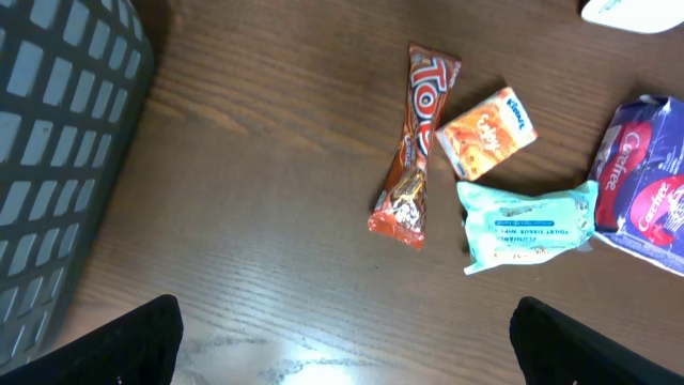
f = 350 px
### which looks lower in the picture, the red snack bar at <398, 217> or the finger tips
The finger tips

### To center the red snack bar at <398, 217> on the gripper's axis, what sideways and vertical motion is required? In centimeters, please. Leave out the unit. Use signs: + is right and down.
[4.6, 7.9]

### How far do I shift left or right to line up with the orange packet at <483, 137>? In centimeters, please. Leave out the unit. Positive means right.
11.9

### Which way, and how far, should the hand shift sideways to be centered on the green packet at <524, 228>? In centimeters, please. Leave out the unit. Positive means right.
14.9

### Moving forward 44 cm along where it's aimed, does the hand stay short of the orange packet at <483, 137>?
Nope

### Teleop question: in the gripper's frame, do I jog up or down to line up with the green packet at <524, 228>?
down

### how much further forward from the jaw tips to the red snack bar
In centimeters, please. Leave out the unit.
19.0

